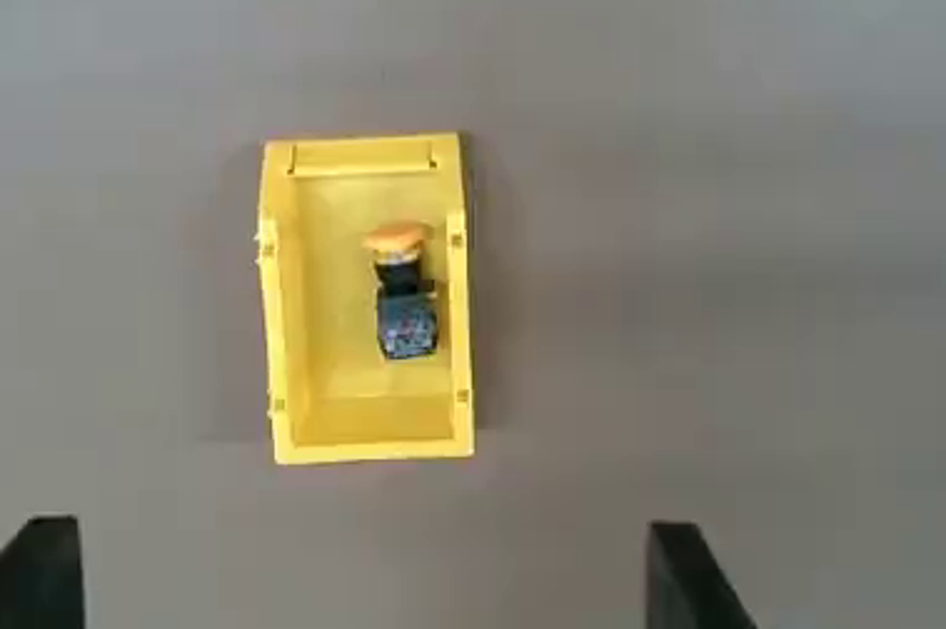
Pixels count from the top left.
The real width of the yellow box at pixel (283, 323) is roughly 11.7 centimeters.
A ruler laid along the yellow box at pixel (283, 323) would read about 18.6 centimeters.
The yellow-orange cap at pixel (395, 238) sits 58.7 centimeters from the camera.
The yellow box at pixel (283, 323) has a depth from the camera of 54.7 centimeters.
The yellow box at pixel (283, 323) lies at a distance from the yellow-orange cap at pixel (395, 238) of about 8.8 centimeters.
